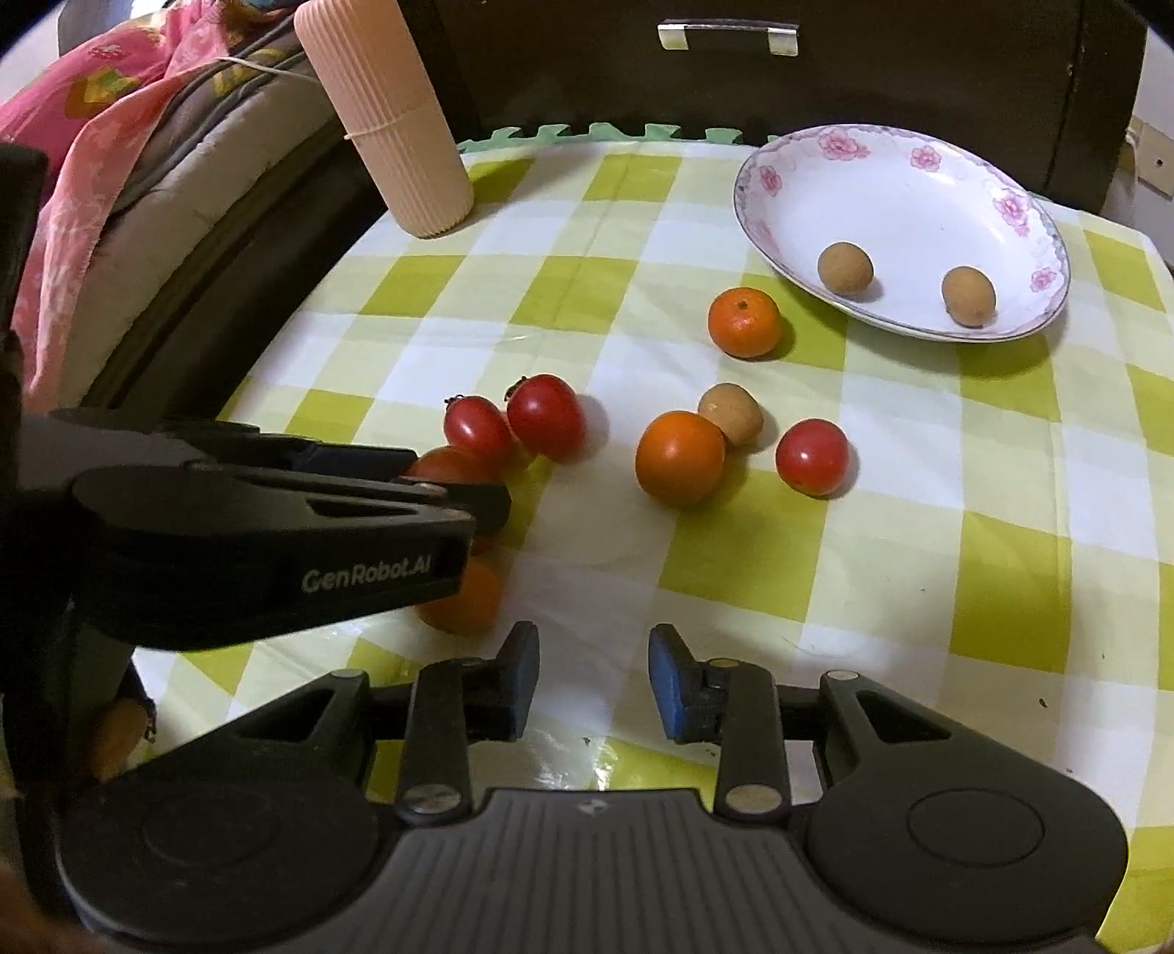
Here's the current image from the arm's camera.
How wide must the gripper open to fit around the orange at 682,448?
=> 33 mm or so.
